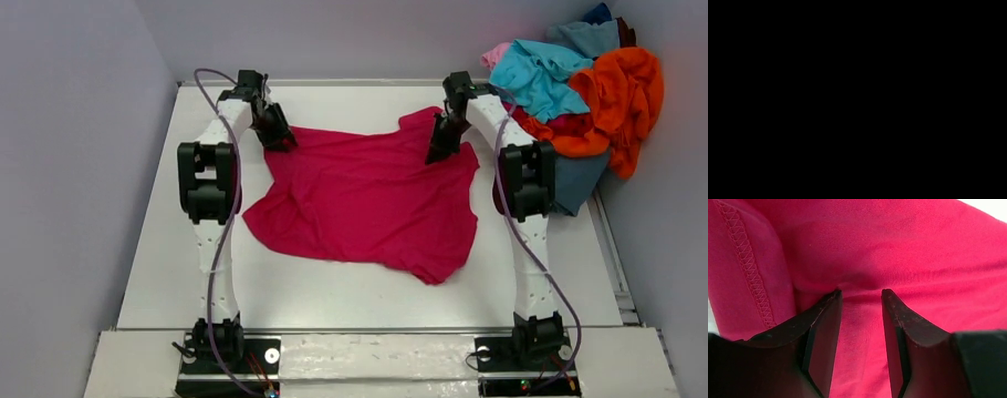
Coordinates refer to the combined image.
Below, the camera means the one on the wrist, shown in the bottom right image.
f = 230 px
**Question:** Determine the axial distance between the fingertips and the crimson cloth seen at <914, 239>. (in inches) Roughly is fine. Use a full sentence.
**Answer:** The forward offset of the crimson cloth seen at <914, 239> from the gripper's fingertips along the tool axis is 1in.

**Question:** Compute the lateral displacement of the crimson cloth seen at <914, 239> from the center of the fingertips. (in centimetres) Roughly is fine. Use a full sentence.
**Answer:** The left-right offset of the crimson cloth seen at <914, 239> with respect to the end effector is 3cm right.

